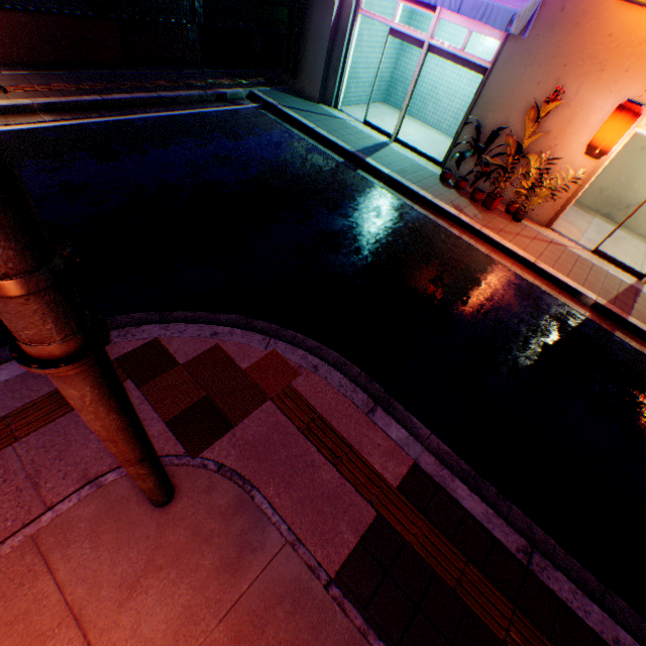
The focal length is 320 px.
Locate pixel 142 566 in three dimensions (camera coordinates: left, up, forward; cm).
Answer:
(145, -196, 259)

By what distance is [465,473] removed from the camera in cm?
389

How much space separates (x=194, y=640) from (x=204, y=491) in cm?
101

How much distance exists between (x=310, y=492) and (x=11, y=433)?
283 centimetres

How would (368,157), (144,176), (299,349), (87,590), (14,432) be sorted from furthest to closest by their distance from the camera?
(368,157), (144,176), (299,349), (14,432), (87,590)

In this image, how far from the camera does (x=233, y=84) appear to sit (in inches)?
404

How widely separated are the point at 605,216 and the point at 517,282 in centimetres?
579

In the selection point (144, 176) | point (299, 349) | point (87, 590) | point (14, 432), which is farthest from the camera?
point (144, 176)

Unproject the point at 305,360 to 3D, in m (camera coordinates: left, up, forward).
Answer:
(0.23, -0.49, 4.18)

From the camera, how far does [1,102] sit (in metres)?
6.57

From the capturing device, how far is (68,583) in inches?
96.1

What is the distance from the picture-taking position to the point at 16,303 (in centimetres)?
89

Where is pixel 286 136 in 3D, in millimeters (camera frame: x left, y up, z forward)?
(1035, 5230, 9070)

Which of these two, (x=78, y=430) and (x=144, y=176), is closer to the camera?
(x=78, y=430)

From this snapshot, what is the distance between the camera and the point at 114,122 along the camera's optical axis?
24.5 ft

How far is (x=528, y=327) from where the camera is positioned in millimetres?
5969

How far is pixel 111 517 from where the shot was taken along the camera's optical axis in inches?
108

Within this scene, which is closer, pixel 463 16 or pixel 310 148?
pixel 463 16

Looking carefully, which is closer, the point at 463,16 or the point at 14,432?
the point at 14,432

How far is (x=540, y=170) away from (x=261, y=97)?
26.8 feet

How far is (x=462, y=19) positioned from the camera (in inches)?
300

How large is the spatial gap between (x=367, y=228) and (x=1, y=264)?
262 inches

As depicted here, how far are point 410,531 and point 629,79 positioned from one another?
903 cm
